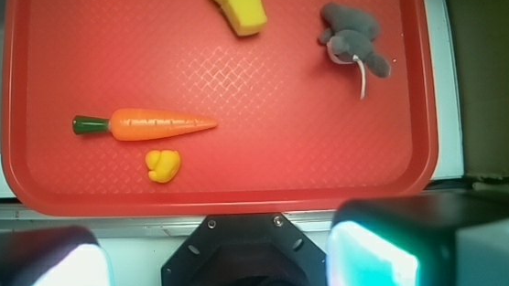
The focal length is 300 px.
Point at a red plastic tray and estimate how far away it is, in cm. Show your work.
Position in the image: (220, 187)
Edges: (4, 65), (430, 65)
Span in the image = 430 - 4 = 426 px
Actual span ≈ 42.0 cm
Depth = focal length * actual span / span in the image = 300 * 42.0 / 426 = 29.6 cm
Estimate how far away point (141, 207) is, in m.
0.28
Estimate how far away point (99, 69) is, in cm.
29.6
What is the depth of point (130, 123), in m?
0.27
